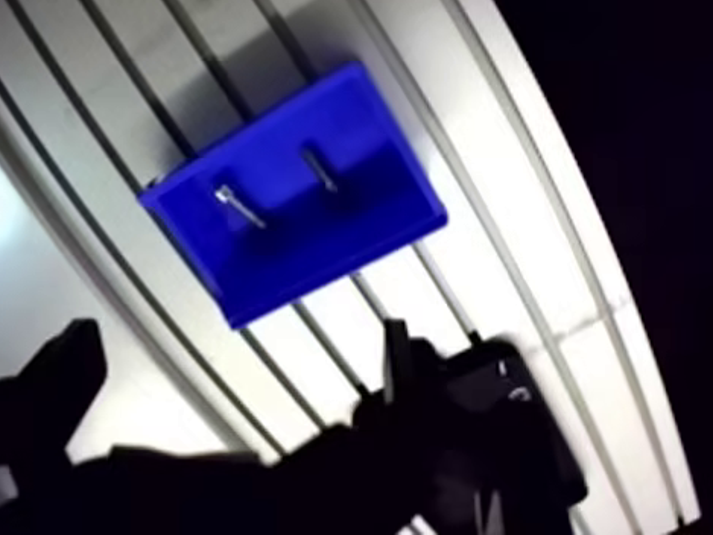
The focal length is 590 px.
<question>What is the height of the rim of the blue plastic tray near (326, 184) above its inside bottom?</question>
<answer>~0.07 meters</answer>
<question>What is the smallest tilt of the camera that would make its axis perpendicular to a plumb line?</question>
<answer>~65 deg</answer>
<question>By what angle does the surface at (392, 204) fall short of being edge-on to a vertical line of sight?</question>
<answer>~10 deg</answer>
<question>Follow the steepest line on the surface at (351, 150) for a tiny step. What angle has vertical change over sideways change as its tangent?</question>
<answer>~0 deg</answer>
